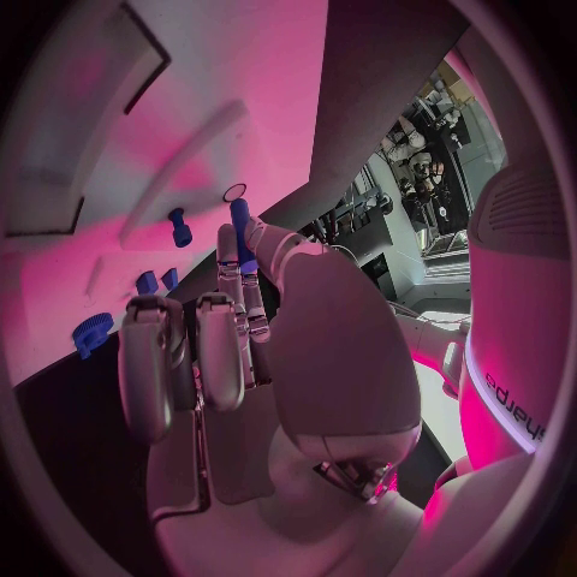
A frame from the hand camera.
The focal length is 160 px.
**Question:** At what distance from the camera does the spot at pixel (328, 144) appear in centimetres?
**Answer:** 16.1

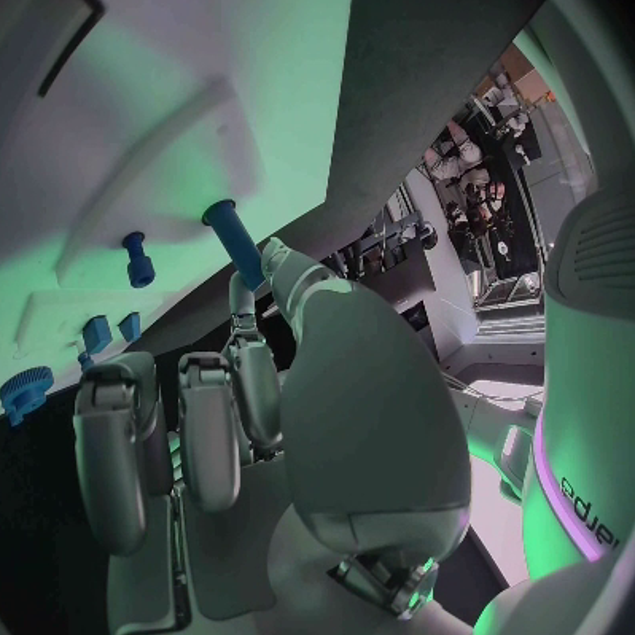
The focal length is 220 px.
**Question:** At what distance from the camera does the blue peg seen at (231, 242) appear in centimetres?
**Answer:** 11.1

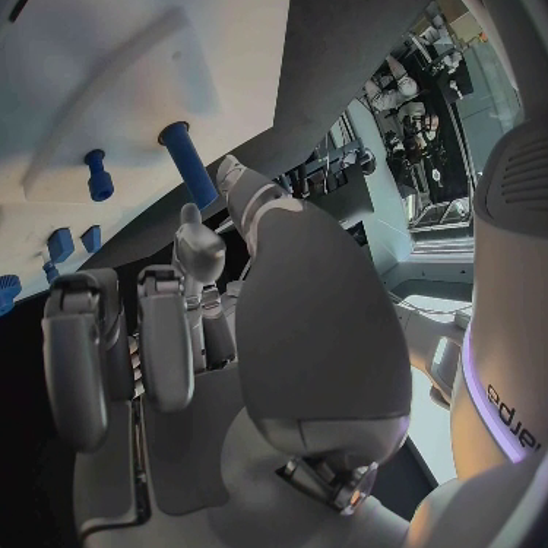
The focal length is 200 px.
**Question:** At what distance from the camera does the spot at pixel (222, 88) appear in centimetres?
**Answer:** 9.6

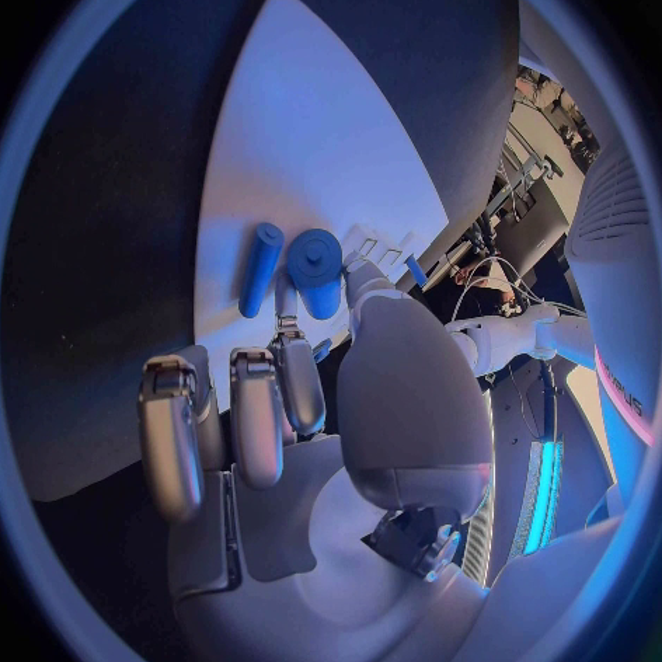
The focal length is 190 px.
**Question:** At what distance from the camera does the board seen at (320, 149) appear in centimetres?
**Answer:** 7.2

